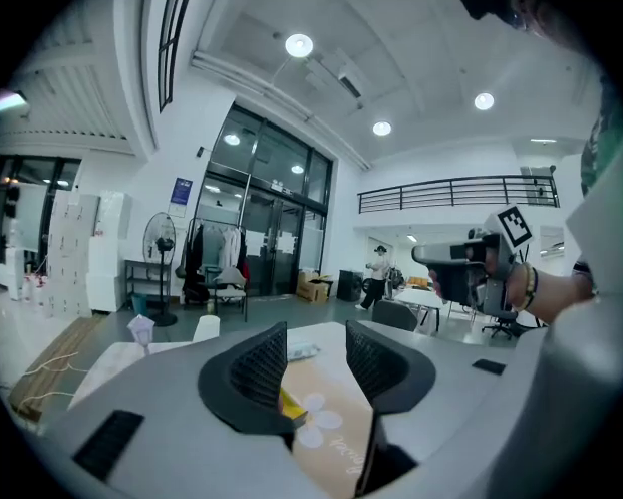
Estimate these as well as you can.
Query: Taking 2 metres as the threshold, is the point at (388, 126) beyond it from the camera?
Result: Yes
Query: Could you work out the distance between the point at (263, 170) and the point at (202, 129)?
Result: Approximately 1.70 metres
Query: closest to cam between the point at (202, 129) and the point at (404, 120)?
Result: The point at (202, 129)
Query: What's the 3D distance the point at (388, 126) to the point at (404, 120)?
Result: Approximately 1.02 metres
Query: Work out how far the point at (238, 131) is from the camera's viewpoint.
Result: Approximately 2.92 metres
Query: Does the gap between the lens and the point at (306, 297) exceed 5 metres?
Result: No
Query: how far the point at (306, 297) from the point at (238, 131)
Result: Approximately 4.53 metres
